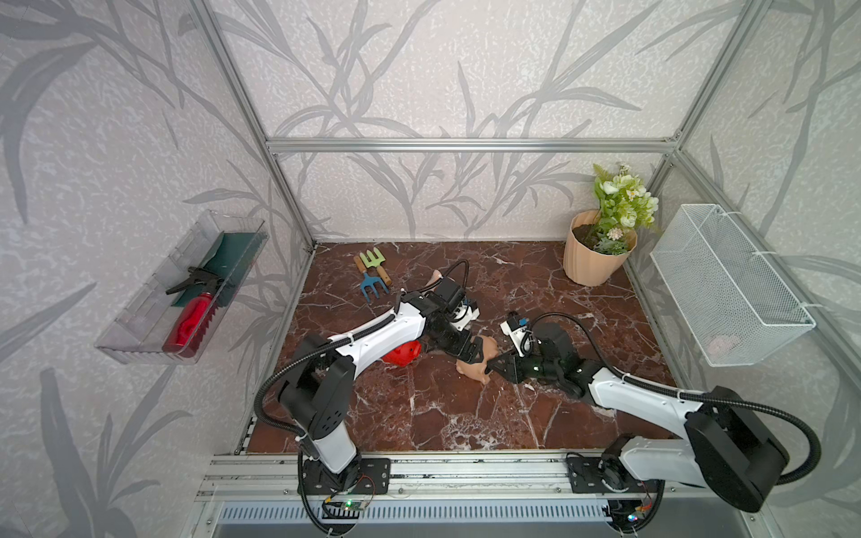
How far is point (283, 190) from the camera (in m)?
1.052
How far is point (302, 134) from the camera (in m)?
0.949
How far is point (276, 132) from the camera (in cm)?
94.6
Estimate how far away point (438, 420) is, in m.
0.832
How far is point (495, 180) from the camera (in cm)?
108.6
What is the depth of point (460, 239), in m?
1.257
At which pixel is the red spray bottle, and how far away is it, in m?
(192, 321), 0.595 m
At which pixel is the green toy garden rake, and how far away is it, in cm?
(376, 262), 115.9 cm
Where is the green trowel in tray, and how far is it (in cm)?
(231, 255), 76.9 cm
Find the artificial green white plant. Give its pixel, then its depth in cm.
(626, 206), 88.9 cm
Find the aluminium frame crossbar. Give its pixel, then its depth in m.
(277, 146), 0.949 m
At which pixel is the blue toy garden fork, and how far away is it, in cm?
(367, 281), 110.0 cm
